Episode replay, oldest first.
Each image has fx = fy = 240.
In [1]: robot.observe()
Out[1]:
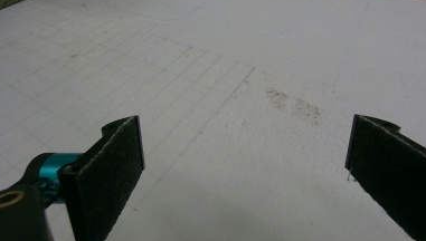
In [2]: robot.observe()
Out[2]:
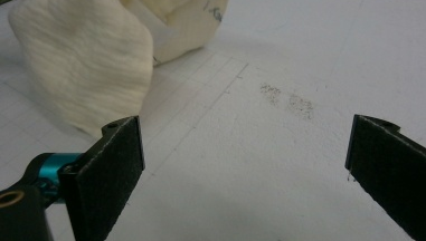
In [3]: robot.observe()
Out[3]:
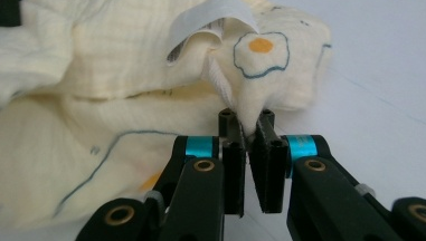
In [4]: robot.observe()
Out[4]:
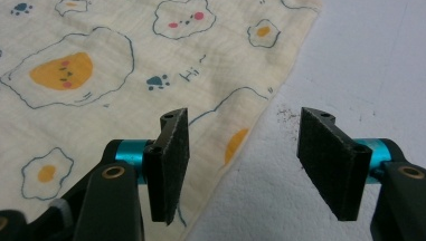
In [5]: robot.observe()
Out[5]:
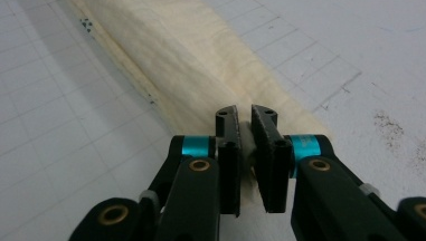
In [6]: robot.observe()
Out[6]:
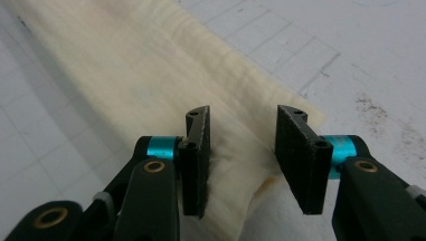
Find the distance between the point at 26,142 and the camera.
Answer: The camera is 11.3 centimeters from the point at 26,142.
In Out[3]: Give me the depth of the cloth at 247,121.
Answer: It's about 9.5 centimeters away.
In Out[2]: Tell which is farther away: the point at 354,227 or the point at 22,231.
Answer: The point at 354,227 is more distant.
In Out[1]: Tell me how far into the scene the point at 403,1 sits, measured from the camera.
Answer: Approximately 32.4 centimeters.
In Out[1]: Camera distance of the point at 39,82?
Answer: About 24.4 centimeters from the camera.
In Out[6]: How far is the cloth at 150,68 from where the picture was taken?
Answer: Around 12.3 centimeters.
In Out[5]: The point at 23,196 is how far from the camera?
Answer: Somewhere near 11.1 centimeters.
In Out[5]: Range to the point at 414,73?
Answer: Depth: 16.8 centimeters.
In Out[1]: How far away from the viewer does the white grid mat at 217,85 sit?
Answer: 22.6 centimeters.
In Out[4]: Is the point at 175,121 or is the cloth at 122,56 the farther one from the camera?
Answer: I'd go with the cloth at 122,56.
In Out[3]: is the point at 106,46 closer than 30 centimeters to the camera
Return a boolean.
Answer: True
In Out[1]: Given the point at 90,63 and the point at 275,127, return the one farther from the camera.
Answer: The point at 90,63, I'd say.
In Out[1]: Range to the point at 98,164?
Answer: About 6.9 centimeters from the camera.
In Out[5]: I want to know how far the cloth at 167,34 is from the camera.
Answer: It's 13.2 centimeters away.
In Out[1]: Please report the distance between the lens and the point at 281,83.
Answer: 22.3 centimeters or so.
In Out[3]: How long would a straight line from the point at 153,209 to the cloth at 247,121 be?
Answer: Looks like 4.8 centimeters.
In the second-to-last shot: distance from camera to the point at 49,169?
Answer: 11.8 centimeters.
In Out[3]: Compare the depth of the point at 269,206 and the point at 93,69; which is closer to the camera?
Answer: Should be the point at 269,206.
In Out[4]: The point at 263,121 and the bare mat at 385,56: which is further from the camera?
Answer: The bare mat at 385,56 is more distant.
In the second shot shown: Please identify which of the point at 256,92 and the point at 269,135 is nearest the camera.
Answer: The point at 269,135 is nearer.
